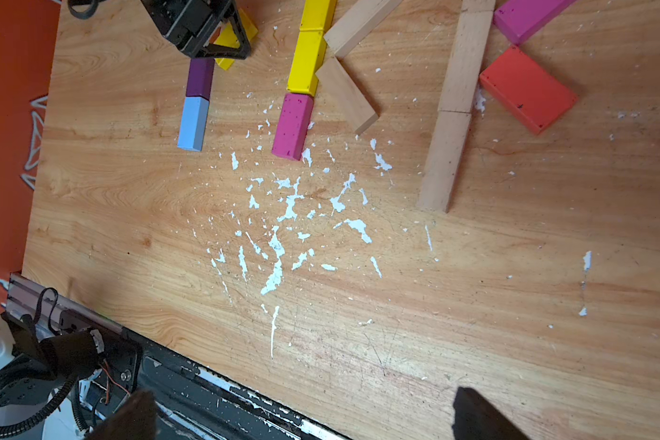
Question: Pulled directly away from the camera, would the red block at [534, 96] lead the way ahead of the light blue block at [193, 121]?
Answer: No.

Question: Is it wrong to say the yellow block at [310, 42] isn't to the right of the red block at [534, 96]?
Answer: No.

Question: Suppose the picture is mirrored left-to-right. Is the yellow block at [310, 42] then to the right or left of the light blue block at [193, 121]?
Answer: Left.

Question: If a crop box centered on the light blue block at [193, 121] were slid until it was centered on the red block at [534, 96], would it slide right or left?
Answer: Right.

